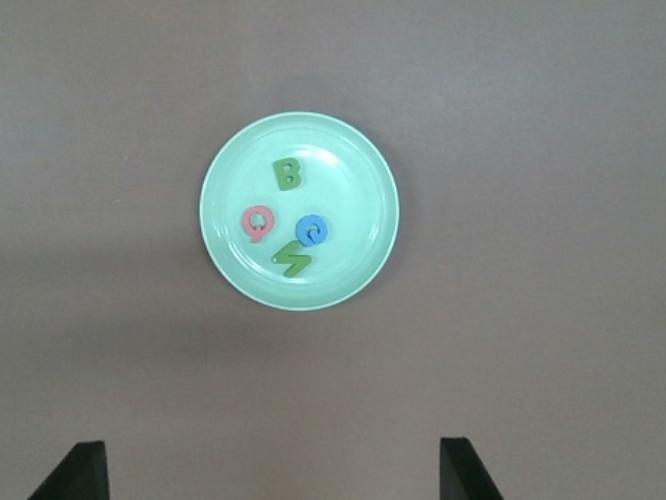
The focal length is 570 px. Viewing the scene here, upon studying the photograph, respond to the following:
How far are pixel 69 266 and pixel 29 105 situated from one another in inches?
6.71

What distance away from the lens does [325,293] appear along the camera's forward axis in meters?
0.58

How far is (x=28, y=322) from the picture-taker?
0.60 meters

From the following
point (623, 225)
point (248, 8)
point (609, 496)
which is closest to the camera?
point (248, 8)

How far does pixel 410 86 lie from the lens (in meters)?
0.57

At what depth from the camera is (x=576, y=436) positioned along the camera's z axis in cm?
63.0

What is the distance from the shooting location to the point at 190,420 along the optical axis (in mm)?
619

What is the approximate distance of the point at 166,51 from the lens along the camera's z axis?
55.8cm

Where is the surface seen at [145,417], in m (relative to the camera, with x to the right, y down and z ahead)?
(-0.209, 0.186, 0.618)

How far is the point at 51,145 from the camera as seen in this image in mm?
570

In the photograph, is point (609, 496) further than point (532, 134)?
Yes

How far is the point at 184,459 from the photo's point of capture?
0.63m

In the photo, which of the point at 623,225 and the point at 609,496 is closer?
the point at 623,225

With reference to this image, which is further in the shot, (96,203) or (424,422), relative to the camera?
(424,422)

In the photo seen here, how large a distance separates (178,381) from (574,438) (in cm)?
44.0

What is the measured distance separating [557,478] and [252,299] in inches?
15.50

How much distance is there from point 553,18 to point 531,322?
311mm

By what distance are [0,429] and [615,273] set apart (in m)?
0.69

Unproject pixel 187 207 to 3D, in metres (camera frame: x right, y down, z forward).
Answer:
(-0.152, -0.044, 0.583)

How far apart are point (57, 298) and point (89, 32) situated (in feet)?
0.92

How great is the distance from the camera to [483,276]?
60.0 centimetres

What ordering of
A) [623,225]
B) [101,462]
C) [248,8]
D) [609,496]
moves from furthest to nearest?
[609,496], [623,225], [248,8], [101,462]

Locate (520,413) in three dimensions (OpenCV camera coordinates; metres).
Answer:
(0.205, 0.178, 0.625)
